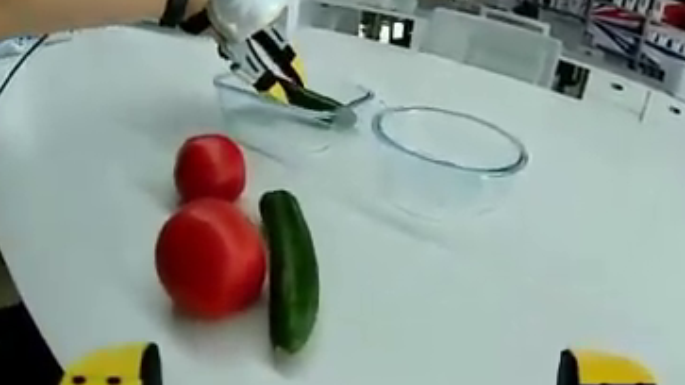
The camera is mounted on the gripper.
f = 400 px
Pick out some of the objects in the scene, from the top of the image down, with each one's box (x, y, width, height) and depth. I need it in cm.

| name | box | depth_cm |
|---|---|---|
| white chair | [419, 8, 141, 79] | 114.4 |
| green cucumber | [281, 79, 62, 34] | 53.8 |
| round glass bowl | [372, 106, 156, 113] | 35.2 |
| red tomato | [174, 134, 71, 68] | 32.8 |
| green cucumber | [259, 191, 60, 162] | 24.1 |
| red tomato | [155, 198, 111, 121] | 21.9 |

